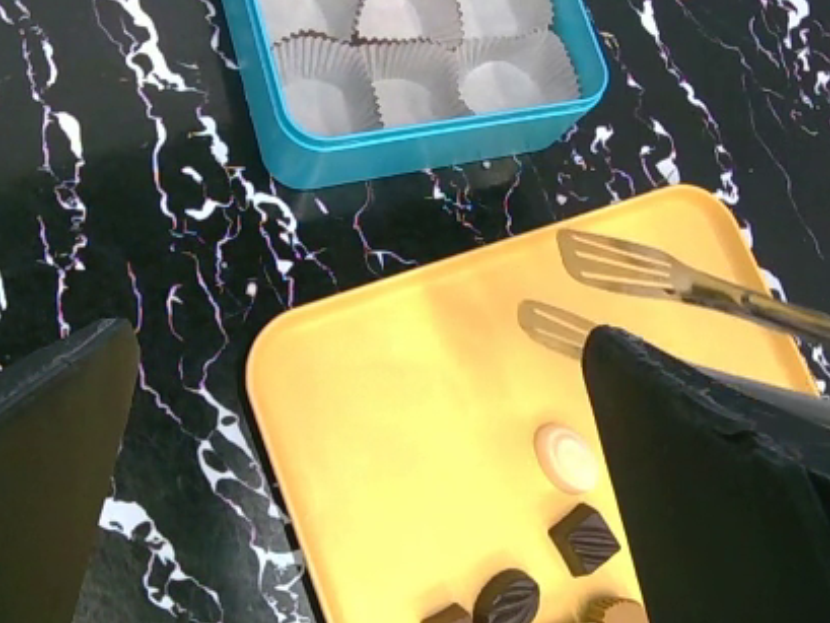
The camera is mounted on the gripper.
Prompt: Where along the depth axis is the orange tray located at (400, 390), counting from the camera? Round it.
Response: The orange tray located at (400, 390) sits about 40 centimeters away.

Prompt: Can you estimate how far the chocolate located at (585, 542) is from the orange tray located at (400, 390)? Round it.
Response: Around 12 centimeters.

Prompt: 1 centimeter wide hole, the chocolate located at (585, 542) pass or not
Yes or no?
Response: No

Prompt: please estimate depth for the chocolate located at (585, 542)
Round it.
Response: 39 centimeters, roughly.

